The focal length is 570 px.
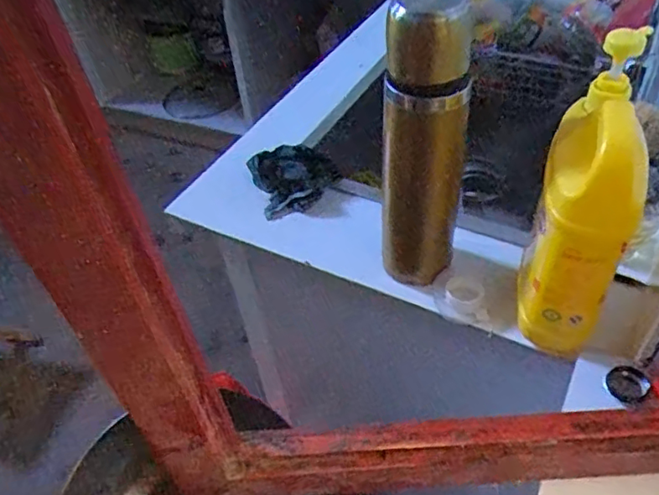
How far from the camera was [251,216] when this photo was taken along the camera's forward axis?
753 millimetres

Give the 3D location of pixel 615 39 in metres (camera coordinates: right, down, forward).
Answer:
(0.230, -0.167, 0.460)

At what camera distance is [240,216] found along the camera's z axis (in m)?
0.76

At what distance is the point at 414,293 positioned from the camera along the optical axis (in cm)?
64.6

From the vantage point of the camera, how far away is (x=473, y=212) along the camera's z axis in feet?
3.66

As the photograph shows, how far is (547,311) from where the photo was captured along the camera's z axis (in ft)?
1.74

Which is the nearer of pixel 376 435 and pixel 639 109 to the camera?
pixel 376 435

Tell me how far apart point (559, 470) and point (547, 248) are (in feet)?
0.57

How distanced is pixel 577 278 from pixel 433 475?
0.20 m

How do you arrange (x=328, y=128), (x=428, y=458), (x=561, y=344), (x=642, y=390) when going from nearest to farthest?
(x=428, y=458), (x=642, y=390), (x=561, y=344), (x=328, y=128)

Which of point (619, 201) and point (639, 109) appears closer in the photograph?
point (619, 201)

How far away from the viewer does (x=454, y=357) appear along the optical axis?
0.63m

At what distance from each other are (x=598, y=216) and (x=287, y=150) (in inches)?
17.26

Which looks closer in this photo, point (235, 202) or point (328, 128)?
point (235, 202)

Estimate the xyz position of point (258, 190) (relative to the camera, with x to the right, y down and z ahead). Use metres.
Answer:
(-0.093, -0.075, 0.755)

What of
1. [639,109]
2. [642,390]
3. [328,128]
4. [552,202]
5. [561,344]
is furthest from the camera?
[328,128]

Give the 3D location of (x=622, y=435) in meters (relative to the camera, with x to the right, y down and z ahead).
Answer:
(0.213, 0.136, 0.417)

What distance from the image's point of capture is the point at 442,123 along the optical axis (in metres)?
0.53

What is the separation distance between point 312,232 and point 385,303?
0.633 ft

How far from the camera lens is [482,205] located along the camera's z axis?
1105 millimetres

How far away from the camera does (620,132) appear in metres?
0.41

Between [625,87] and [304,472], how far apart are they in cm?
40.9

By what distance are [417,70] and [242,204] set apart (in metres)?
0.34
